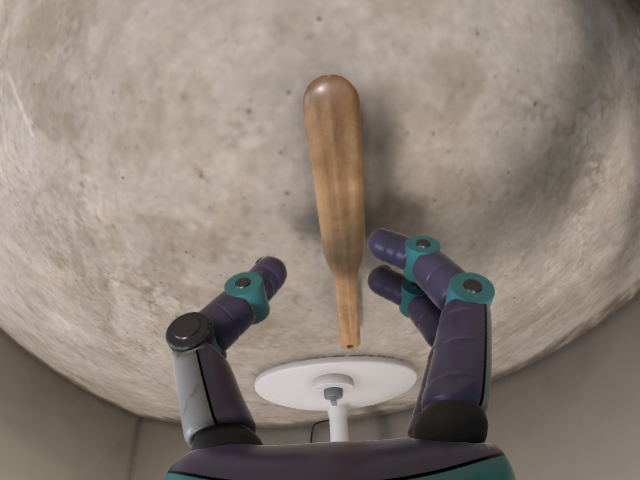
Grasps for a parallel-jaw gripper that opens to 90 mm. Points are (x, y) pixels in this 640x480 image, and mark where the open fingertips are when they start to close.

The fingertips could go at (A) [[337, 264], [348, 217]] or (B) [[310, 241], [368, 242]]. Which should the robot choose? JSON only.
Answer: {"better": "B", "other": "too_narrow"}

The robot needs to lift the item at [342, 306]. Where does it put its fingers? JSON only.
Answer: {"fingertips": [[311, 245], [371, 239]]}

